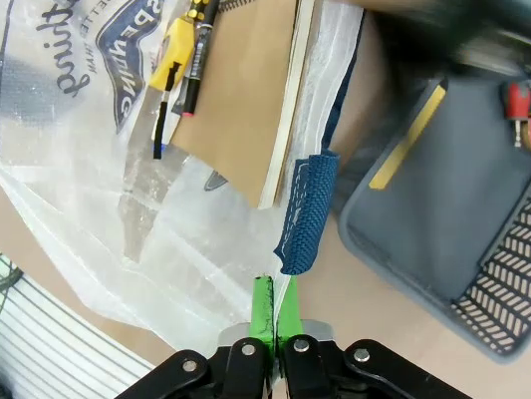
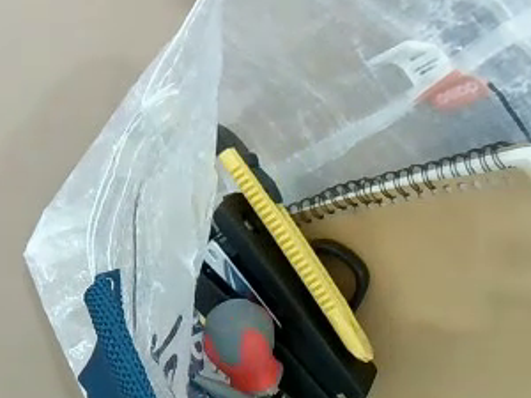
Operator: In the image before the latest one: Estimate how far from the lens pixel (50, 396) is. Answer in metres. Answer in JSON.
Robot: {"answer_m": 0.532}
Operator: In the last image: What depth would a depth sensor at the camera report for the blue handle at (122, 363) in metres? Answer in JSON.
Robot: {"answer_m": 0.134}
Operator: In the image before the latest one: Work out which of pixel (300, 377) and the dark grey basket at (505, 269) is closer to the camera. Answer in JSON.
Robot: {"answer": "pixel (300, 377)"}
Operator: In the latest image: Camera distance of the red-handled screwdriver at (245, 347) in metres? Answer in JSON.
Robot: {"answer_m": 0.257}
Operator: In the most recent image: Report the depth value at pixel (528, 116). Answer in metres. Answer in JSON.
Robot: {"answer_m": 0.224}
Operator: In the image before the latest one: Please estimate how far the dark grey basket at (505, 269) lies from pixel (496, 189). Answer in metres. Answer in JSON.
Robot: {"answer_m": 0.093}
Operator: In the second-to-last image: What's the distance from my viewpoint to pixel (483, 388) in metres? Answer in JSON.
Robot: {"answer_m": 0.394}
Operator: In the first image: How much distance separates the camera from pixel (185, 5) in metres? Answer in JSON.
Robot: {"answer_m": 0.295}
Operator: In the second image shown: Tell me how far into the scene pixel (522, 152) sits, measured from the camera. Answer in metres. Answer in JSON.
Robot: {"answer_m": 0.228}
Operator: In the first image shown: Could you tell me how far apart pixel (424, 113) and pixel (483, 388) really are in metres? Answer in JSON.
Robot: {"answer_m": 0.383}
